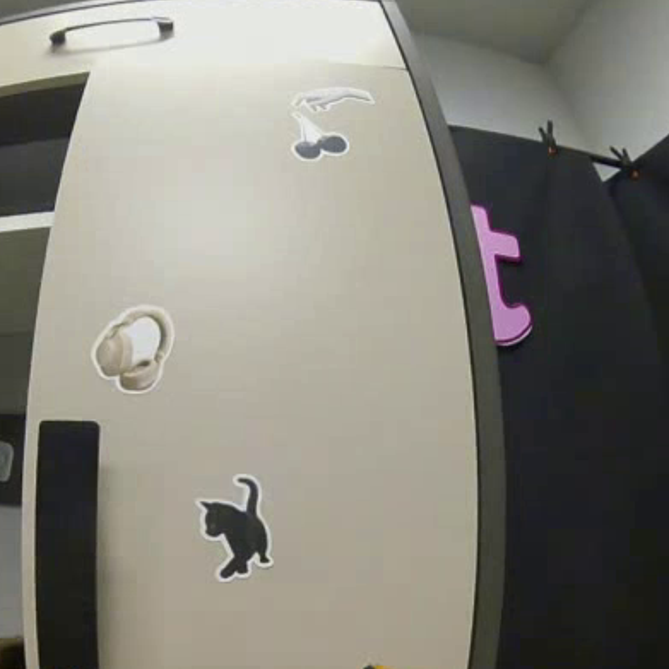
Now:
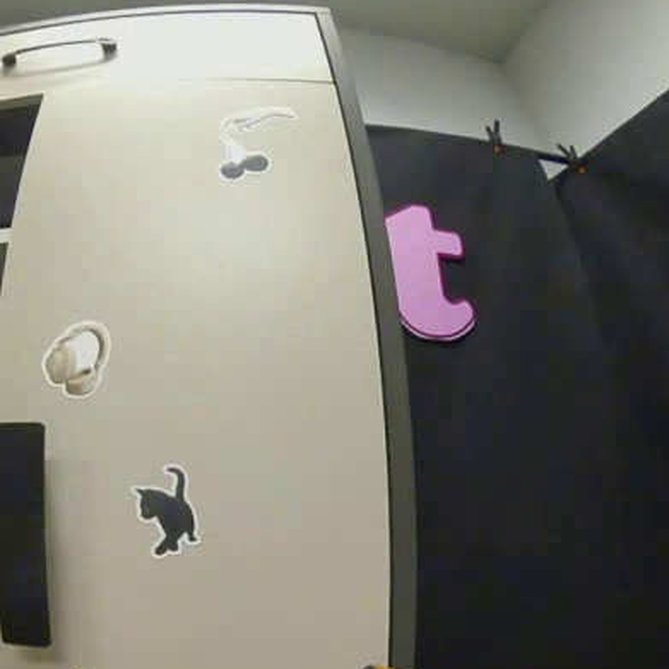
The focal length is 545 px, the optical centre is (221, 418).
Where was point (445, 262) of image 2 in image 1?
[503, 265]
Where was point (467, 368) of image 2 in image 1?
[524, 376]
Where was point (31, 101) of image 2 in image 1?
[78, 80]
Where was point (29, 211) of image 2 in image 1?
[76, 193]
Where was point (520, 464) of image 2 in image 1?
[576, 475]
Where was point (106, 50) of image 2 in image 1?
[163, 29]
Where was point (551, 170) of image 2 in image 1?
[605, 173]
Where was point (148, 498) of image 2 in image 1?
[214, 512]
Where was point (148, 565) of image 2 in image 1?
[208, 582]
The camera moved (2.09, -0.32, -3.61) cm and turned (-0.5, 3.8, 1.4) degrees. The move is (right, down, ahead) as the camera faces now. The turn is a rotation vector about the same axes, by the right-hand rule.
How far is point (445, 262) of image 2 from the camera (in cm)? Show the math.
Same point in image 1: (503, 265)
Lens distortion: too large to triangulate
Depth by eye ≈ 90.9 cm
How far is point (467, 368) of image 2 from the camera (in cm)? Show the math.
Same point in image 1: (524, 376)
Lens distortion: too large to triangulate
Depth by eye ≈ 85.1 cm
